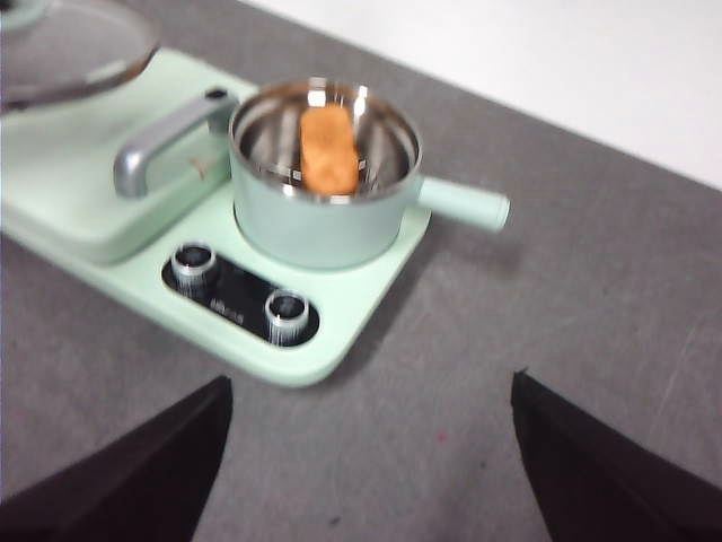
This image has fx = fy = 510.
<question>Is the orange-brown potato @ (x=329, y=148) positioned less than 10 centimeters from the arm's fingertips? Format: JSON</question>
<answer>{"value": false}</answer>
